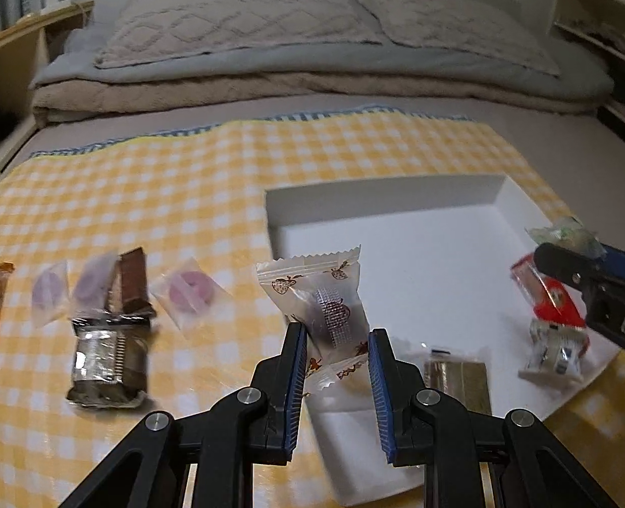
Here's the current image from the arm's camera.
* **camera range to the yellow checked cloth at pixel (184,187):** 0.379 m.
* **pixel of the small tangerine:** Not in the image.
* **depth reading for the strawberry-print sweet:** 0.131 m.
